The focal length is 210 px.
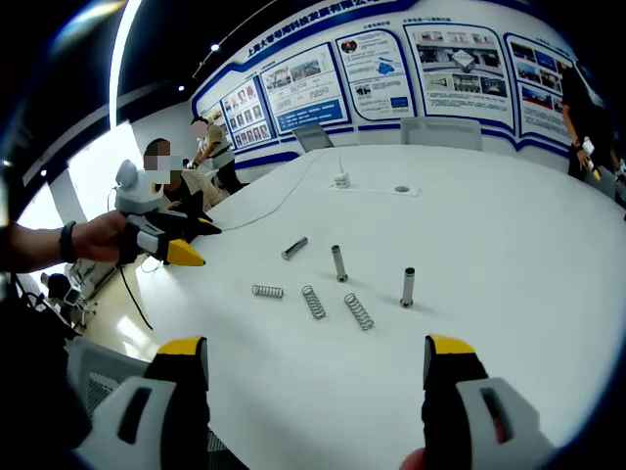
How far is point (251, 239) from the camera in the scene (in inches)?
18.19

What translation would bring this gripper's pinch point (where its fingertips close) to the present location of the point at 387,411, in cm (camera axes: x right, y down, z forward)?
(6.2, 9.7, 1.1)

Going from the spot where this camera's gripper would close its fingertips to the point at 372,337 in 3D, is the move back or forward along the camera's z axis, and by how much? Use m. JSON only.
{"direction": "forward", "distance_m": 0.085}

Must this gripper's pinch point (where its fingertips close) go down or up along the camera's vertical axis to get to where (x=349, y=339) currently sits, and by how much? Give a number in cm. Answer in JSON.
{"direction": "down", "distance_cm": 4.9}

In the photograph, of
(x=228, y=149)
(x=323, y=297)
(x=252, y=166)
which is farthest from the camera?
(x=252, y=166)

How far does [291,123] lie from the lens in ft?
8.05

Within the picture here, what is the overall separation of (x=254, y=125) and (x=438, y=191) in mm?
3202

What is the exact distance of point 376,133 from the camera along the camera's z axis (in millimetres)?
1971

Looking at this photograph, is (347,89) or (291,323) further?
(347,89)

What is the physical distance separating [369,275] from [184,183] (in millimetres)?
1016

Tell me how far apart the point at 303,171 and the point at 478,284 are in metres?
0.76

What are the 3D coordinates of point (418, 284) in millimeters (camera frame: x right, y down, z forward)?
(137, 57, 251)

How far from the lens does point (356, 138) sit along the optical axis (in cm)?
213.6

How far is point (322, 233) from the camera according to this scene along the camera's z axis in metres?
0.41

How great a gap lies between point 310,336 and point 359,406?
0.11m

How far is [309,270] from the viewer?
0.33 m

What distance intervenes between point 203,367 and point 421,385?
0.623ft

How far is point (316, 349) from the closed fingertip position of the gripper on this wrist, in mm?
109

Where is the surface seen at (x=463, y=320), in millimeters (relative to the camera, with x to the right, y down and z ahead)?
(172, 92, 186)

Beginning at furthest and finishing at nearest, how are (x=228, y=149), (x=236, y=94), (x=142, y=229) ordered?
(x=236, y=94) > (x=228, y=149) > (x=142, y=229)

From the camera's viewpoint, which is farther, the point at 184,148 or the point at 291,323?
the point at 184,148

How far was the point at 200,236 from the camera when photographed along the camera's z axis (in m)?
0.57

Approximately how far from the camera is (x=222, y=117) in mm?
3041

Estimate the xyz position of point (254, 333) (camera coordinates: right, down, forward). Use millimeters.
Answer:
(-84, 122, 250)

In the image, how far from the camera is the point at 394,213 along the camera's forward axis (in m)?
0.40

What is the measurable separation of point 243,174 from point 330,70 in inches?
103.16

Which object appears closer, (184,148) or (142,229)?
(142,229)
